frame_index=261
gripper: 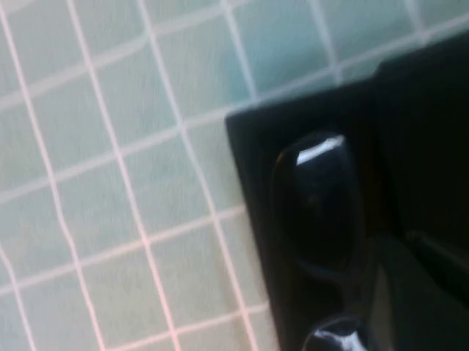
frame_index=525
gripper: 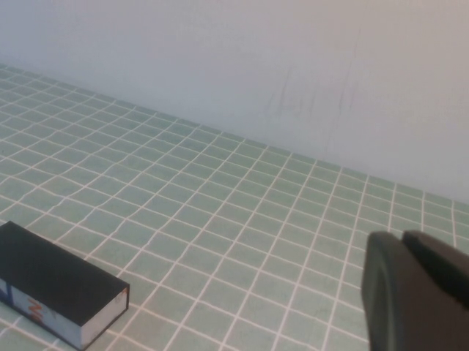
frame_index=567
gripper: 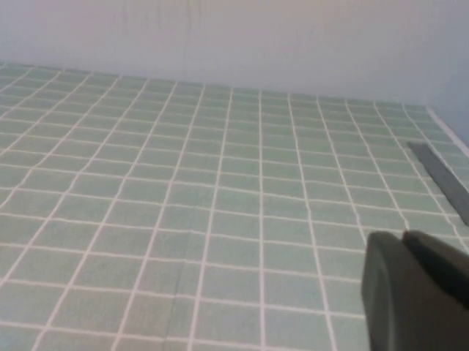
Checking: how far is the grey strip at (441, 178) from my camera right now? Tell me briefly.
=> That's 58.8cm.
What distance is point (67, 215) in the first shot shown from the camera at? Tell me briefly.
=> Estimated at 24.3cm.
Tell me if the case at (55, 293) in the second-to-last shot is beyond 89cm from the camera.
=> no
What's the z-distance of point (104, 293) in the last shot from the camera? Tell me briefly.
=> Depth: 35.1cm.
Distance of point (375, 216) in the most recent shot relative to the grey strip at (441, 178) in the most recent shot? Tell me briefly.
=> Looks like 15.9cm.
